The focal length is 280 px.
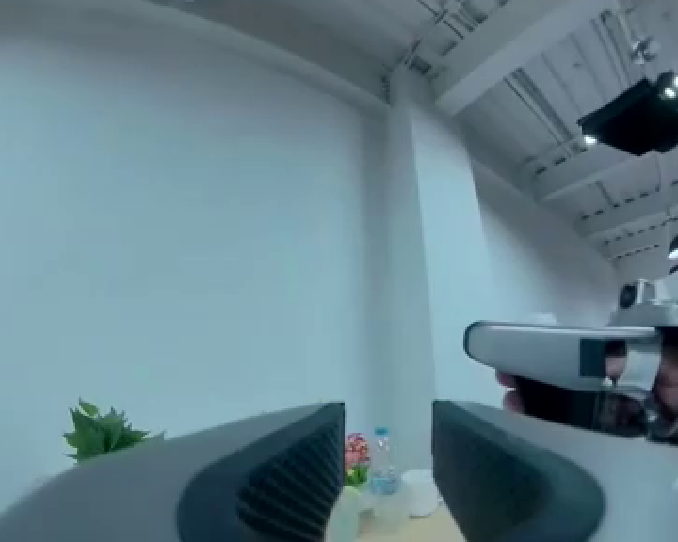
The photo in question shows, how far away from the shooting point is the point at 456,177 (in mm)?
1522

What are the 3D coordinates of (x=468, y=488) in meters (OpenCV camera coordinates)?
(0.043, 0.079, 0.080)

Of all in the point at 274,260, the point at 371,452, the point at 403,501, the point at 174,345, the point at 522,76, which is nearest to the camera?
the point at 403,501

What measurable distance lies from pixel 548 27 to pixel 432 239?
1378 mm

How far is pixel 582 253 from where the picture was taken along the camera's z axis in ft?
10.803

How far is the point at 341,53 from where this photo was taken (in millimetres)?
1488

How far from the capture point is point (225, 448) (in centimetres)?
7.1

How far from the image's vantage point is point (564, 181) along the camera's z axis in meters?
2.426

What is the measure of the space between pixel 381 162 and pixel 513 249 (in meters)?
1.449

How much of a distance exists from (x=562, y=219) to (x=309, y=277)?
12.349ft

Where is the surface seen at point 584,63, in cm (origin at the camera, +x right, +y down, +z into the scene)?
(174.5, -158.8, 132.8)

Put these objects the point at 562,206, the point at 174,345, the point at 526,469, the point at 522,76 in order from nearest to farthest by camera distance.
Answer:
the point at 526,469
the point at 174,345
the point at 522,76
the point at 562,206

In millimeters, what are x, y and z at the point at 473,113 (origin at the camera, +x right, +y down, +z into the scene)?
(1106, -1363, 2055)

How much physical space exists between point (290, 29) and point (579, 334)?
1.885 metres

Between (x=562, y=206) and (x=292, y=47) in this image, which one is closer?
(x=292, y=47)

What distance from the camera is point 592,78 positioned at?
1.420 metres

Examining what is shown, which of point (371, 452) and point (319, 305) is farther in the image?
point (319, 305)

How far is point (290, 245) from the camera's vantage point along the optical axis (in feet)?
3.866

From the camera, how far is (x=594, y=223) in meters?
3.338

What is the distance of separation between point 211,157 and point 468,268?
1.272 m

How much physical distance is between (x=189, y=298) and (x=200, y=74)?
1007mm

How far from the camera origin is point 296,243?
3.914 feet

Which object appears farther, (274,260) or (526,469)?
(274,260)
